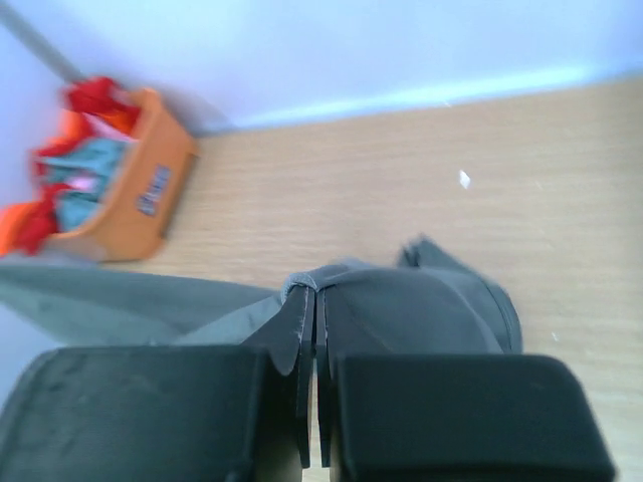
Query: closest to cam between point (578, 391) and point (529, 171)?
Result: Of point (529, 171) and point (578, 391), the one nearer the lens is point (578, 391).
Query: How much farther off is point (174, 266) than point (549, 97) in millimeters?
Result: The extra depth of point (174, 266) over point (549, 97) is 130 mm.
Query: camera to point (512, 236) distance pls
Report lengths in millimeters.
Result: The depth of point (512, 236) is 609 mm.
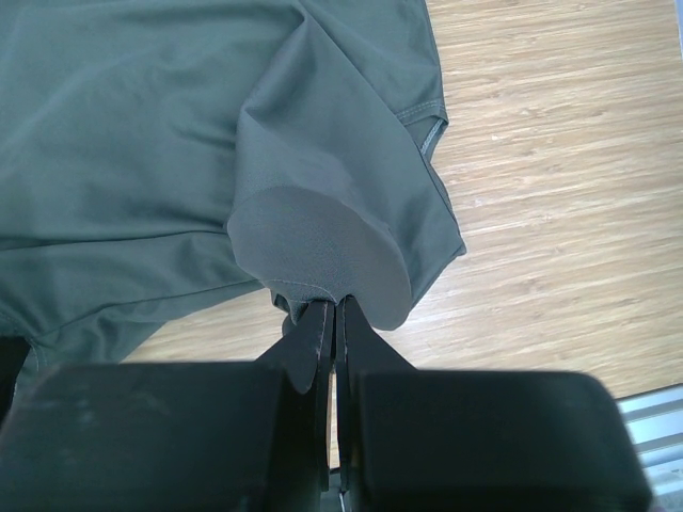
Query: closest to cam between point (272, 112) and point (481, 289)?
Result: Of point (481, 289) and point (272, 112), the one nearer the lens is point (272, 112).
Query: How much farther off is point (533, 210) than point (171, 411) in millimeters?
Result: The extra depth of point (533, 210) over point (171, 411) is 314 mm.
Query: camera to point (600, 104) distance pls
Report lengths in millimeters.
Result: The depth of point (600, 104) is 350 mm.
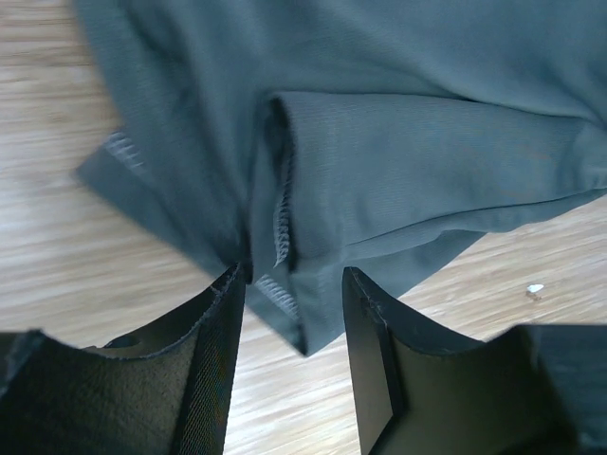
Query: closest to cam between point (227, 347) and point (293, 282)?
Result: Of point (293, 282) and point (227, 347), the one nearer the lens is point (227, 347).
Query: How much farther off is point (590, 214) than point (90, 110) in millimeters?
Result: The extra depth of point (590, 214) over point (90, 110) is 121 mm.
Query: camera to point (34, 213) distance pls
Report lengths in millimeters.
Result: The depth of point (34, 213) is 129 mm.
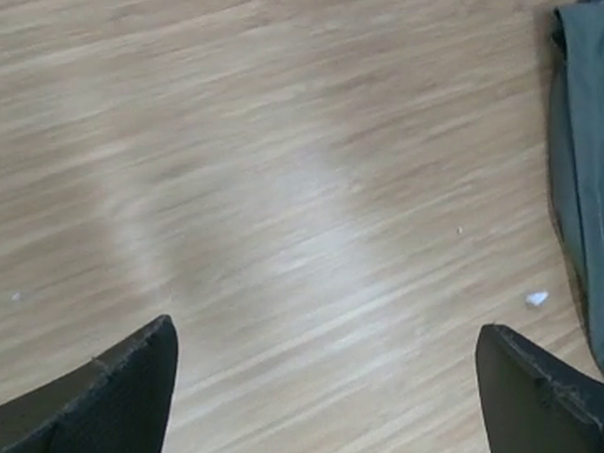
Query: closest to cam between point (534, 428) and point (105, 145)?
Result: Of point (105, 145) and point (534, 428), the one nearer the lens is point (534, 428).
Query: camera to point (288, 199) distance pls
Report lengths in millimeters.
Result: The depth of point (288, 199) is 302 mm.
